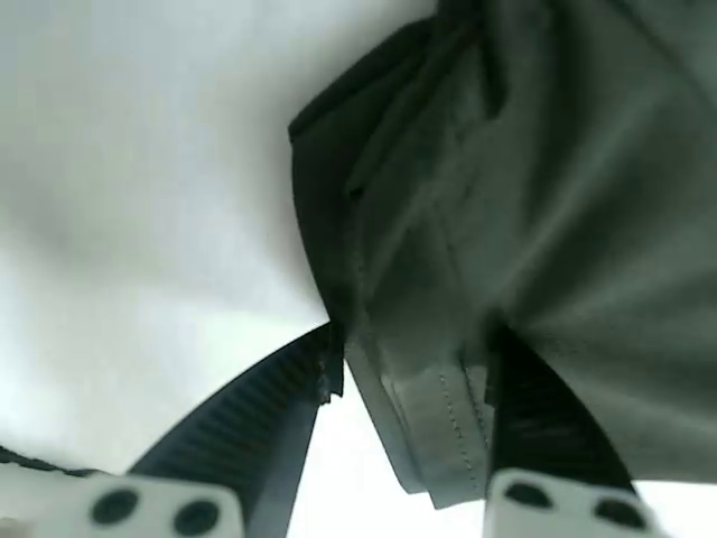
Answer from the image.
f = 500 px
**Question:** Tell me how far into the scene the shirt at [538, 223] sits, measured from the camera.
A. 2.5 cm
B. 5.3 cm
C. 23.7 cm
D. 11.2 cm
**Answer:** D. 11.2 cm

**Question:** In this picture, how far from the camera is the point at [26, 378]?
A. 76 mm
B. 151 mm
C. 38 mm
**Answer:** B. 151 mm

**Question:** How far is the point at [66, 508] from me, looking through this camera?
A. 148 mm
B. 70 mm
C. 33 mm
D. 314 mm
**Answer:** B. 70 mm

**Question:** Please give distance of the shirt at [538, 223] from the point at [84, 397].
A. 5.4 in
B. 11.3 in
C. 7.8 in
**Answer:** A. 5.4 in

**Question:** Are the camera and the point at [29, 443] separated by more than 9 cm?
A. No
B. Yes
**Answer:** B. Yes

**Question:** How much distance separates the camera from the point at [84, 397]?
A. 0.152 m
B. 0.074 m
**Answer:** A. 0.152 m

